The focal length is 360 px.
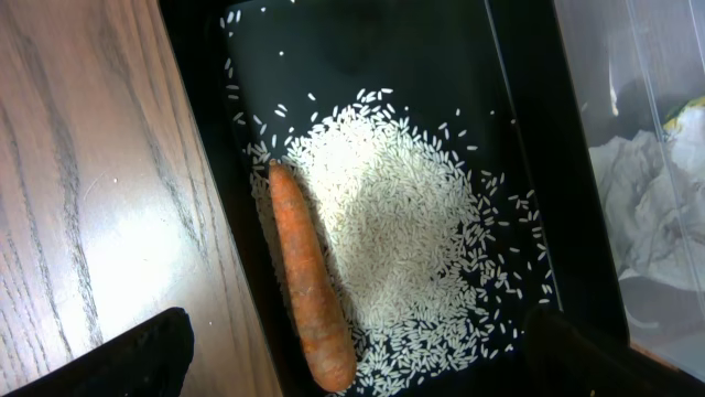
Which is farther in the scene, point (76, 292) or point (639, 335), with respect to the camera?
point (639, 335)

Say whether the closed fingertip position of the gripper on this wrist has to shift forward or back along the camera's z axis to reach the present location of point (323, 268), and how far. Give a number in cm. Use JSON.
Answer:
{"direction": "forward", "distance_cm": 10.0}

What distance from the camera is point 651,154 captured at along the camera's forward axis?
20.6 cm

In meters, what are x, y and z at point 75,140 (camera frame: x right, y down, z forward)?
(-0.150, -0.032, 0.190)

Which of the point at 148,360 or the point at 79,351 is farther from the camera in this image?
the point at 79,351

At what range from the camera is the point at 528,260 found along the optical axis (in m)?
0.228

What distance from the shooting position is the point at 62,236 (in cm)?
19.2

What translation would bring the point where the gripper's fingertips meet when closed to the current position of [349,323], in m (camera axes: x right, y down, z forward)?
(-0.003, 0.041, 0.120)

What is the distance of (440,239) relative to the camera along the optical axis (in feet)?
0.716

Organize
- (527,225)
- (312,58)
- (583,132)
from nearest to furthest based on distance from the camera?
(583,132)
(312,58)
(527,225)

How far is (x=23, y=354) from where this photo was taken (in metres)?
0.193

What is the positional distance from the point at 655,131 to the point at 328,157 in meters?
0.198

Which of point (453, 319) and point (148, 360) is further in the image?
point (453, 319)

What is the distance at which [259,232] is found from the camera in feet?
0.658

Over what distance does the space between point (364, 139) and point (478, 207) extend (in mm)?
82

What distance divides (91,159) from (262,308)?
123 mm

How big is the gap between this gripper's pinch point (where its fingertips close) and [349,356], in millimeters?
110

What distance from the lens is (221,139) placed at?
186 mm

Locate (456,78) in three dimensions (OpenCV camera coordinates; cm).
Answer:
(6.1, -7.3, 21.5)

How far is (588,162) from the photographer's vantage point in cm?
18.3

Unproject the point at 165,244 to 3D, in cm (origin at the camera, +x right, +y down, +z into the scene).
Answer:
(-10.6, 2.5, 19.9)

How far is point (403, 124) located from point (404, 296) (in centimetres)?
10.3

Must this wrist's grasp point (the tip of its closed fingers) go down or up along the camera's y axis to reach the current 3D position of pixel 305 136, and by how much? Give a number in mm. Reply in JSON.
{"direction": "up", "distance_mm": 70}

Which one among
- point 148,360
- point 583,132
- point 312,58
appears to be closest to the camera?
point 148,360

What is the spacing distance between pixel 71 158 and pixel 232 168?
0.291ft

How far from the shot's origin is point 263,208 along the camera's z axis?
20.5 centimetres

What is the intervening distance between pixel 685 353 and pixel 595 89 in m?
0.192
